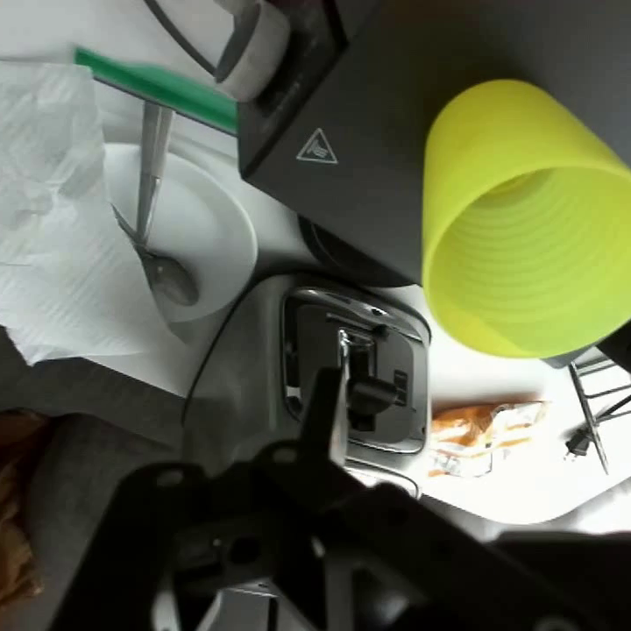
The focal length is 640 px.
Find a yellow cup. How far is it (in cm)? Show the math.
Pixel: (545, 220)
Edges: (545, 357), (548, 95)
Size in pixels = √((548 - 545)² + (357 - 95)²) = 262 px
Actual size ≈ 9.3 cm
Depth = focal length × actual size / size in pixels = 640 × 9.3 / 262 = 22.7 cm
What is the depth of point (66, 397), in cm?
127.1
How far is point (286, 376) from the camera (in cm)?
48.7
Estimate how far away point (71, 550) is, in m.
1.144
